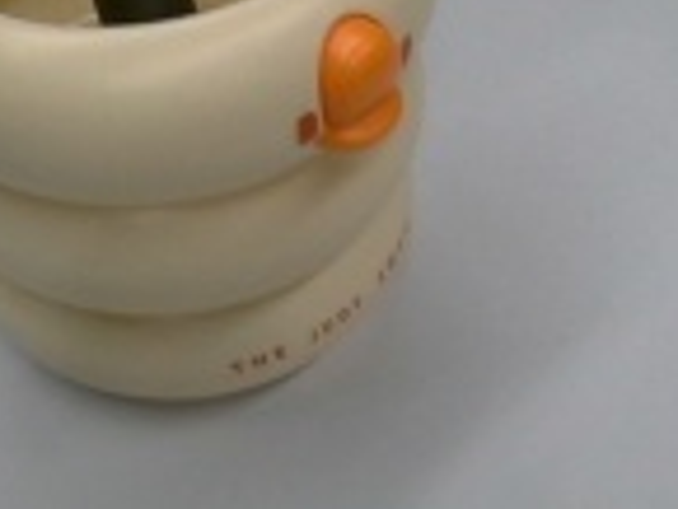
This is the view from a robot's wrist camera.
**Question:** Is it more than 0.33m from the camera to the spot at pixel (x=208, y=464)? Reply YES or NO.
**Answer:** NO

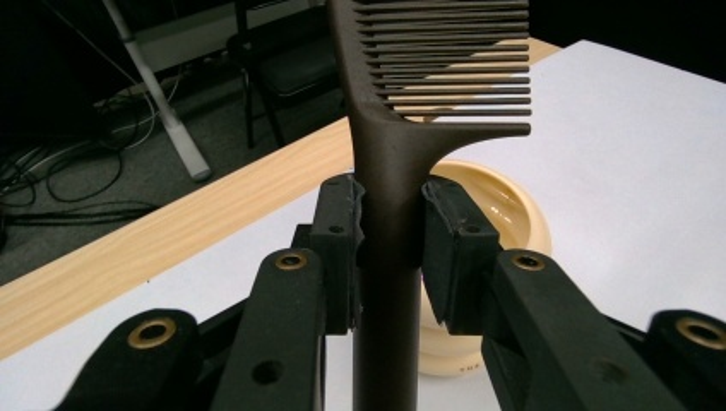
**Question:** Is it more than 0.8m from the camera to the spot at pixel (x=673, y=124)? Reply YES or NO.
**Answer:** NO

